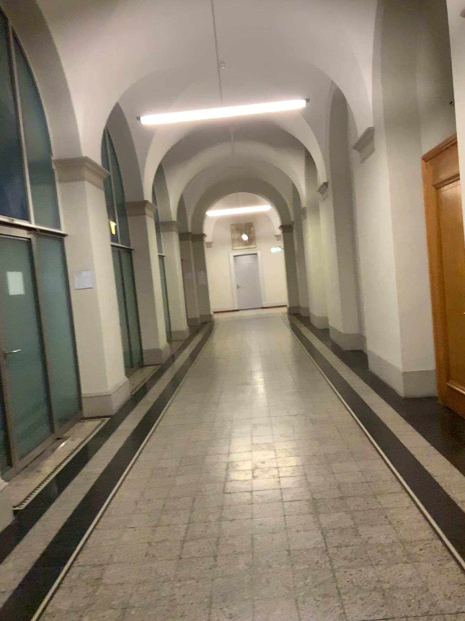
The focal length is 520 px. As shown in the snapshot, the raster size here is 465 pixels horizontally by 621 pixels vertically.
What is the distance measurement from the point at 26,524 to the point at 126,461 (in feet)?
3.59

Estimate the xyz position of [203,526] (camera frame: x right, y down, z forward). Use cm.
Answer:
(-17, 135, 314)

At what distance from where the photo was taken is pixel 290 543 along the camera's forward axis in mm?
2857

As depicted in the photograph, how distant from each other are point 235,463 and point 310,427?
1.02m

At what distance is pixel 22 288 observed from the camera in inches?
192

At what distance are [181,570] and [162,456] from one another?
1.76 m

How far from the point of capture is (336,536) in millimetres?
2885

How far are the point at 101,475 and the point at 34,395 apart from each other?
48.2 inches

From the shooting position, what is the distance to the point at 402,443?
4199mm

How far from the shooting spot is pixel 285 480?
3715mm

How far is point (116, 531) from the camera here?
319 cm

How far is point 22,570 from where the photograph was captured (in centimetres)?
286

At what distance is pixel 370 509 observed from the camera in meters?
3.16

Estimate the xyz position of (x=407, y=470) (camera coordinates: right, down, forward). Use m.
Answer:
(1.25, 1.19, 3.68)

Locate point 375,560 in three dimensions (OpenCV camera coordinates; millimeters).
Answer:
(730, 1300, 2623)

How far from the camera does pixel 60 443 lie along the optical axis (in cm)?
489
